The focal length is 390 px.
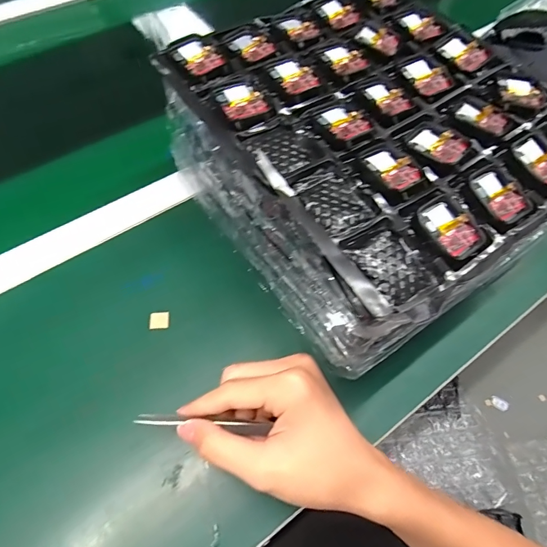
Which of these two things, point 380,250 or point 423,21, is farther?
point 423,21

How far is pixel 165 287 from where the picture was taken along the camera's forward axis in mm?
401

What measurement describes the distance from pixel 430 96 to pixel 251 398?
0.268 metres

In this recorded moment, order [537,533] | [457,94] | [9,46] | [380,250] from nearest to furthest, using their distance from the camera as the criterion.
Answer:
[380,250] → [457,94] → [9,46] → [537,533]

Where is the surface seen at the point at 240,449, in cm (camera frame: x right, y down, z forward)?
(-2.1, 11.2, 24.9)

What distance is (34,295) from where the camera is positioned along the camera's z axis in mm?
372

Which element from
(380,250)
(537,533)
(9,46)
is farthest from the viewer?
(537,533)

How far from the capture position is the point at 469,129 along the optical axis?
0.290m

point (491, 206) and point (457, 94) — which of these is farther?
point (457, 94)

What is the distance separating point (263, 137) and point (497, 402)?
1.019 meters

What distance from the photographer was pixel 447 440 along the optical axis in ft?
3.106

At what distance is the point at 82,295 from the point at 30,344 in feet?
0.205

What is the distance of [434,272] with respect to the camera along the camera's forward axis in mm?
242

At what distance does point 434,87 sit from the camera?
318 mm

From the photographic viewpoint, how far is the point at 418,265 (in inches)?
9.72

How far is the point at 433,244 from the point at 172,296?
0.848 ft

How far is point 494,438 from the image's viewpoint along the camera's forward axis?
0.953 meters

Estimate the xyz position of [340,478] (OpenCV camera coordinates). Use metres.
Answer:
(0.043, 0.130, 0.249)

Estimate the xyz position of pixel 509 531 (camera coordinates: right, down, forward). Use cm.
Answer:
(18.9, 20.7, 31.5)

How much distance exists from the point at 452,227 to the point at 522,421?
1106mm

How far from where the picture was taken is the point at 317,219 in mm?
250

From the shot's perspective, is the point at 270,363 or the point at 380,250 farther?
the point at 270,363

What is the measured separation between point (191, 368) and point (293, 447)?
178mm
